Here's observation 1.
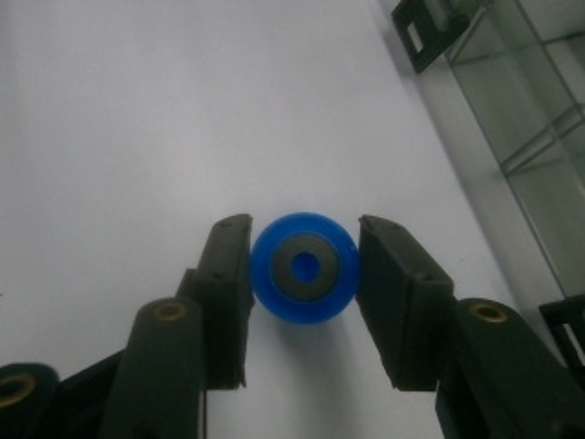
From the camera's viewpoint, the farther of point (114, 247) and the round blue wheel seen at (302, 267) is point (114, 247).
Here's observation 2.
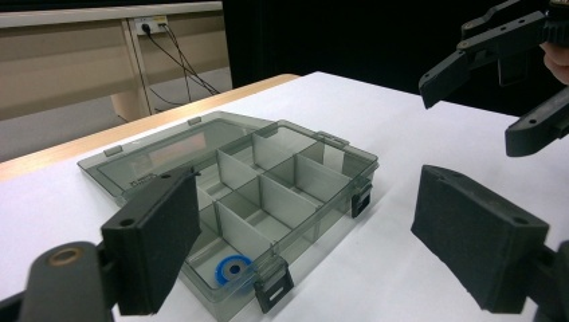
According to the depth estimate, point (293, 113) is 0.484 m from the camera.
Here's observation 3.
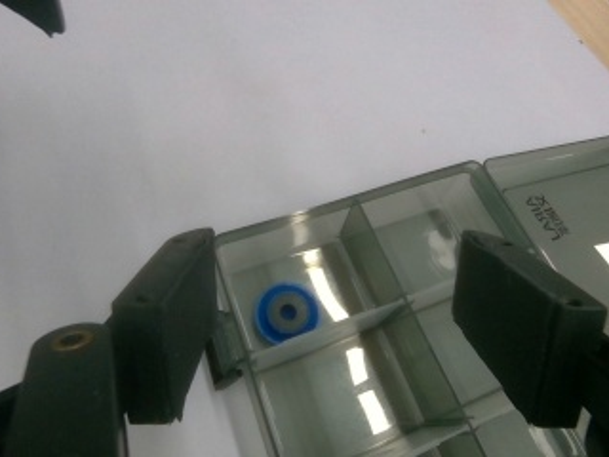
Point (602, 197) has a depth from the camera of 0.242 m.
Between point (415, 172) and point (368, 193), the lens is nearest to point (368, 193).
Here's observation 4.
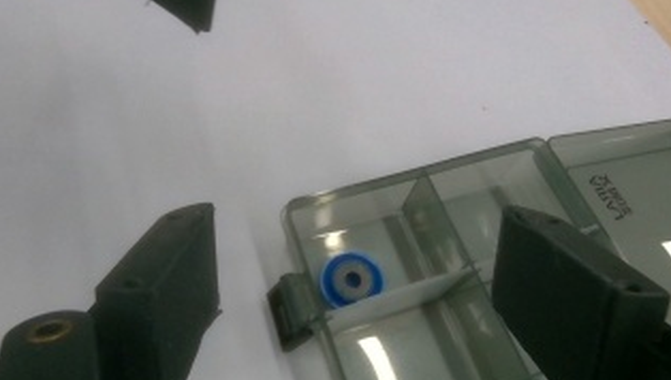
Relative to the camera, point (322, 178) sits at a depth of 0.247 m.
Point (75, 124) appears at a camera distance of 0.240 m.
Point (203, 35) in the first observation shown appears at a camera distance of 0.157 m.
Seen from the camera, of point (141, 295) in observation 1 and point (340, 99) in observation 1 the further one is point (340, 99) in observation 1.
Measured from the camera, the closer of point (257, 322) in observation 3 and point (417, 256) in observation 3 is point (257, 322) in observation 3.
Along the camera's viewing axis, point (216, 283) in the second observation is 0.211 m out.
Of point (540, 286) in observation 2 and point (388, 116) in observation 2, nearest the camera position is point (540, 286) in observation 2.
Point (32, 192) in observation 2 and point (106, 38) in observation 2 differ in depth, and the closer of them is point (32, 192) in observation 2.
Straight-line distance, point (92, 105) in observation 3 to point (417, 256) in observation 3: 0.201 m.
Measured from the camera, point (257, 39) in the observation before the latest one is 0.274 m away.
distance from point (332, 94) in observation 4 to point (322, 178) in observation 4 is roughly 0.058 m
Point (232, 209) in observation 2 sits 0.249 m from the camera.
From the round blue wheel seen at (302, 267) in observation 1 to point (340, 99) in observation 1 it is 0.086 m.
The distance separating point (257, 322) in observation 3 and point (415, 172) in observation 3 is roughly 0.127 m.
